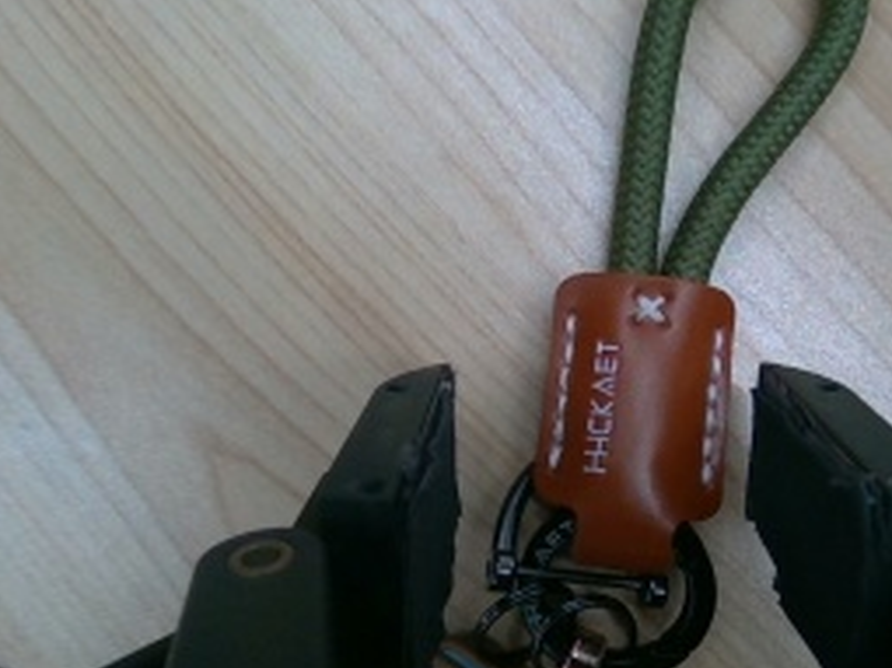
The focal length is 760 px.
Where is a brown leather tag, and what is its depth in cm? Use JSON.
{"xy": [627, 466], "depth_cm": 10.0}
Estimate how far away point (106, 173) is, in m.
0.117
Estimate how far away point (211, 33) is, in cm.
11.8
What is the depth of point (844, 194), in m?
0.117
